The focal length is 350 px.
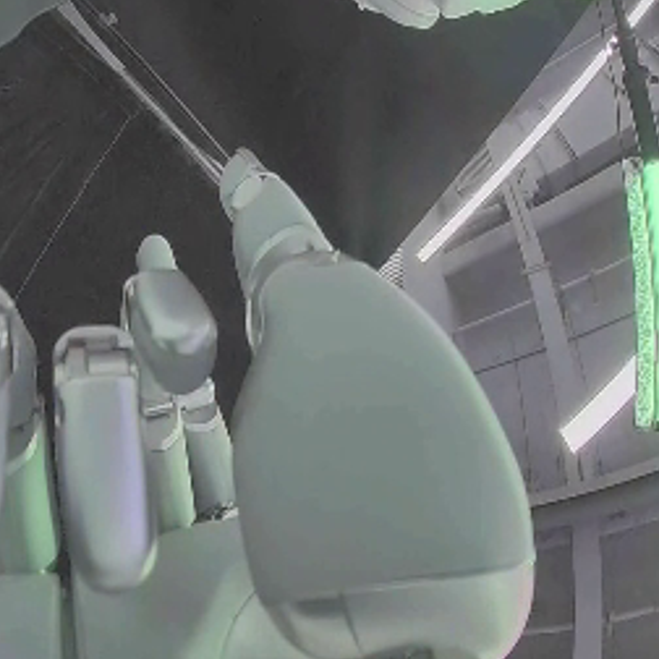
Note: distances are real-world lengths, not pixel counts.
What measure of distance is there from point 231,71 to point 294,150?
0.322m

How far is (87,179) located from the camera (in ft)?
2.160

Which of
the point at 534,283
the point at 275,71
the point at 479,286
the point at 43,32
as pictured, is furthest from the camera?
the point at 479,286

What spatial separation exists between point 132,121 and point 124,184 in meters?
0.142

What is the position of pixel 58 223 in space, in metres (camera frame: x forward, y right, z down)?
(0.612, -0.594, -0.189)

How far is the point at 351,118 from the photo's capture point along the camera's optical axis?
118.5 cm

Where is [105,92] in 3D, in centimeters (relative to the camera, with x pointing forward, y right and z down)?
(67.4, -53.7, -47.8)

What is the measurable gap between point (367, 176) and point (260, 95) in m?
0.498

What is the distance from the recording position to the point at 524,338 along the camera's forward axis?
103.03 inches

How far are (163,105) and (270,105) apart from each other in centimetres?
35.7

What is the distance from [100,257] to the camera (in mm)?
694

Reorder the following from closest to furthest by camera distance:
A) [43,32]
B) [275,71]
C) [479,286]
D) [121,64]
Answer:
1. [43,32]
2. [121,64]
3. [275,71]
4. [479,286]

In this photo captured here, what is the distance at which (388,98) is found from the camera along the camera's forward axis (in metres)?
1.171

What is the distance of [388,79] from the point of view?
3.698ft

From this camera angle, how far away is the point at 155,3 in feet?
2.524

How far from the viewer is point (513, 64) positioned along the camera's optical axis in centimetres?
118.5

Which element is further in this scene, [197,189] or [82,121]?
[197,189]

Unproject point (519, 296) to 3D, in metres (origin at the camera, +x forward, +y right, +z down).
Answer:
(2.646, 1.518, -0.190)

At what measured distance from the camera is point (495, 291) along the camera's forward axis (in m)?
2.728

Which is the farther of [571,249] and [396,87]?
[571,249]

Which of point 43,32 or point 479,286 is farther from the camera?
point 479,286

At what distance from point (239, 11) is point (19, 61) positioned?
0.639 metres

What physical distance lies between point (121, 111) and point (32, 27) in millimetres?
291
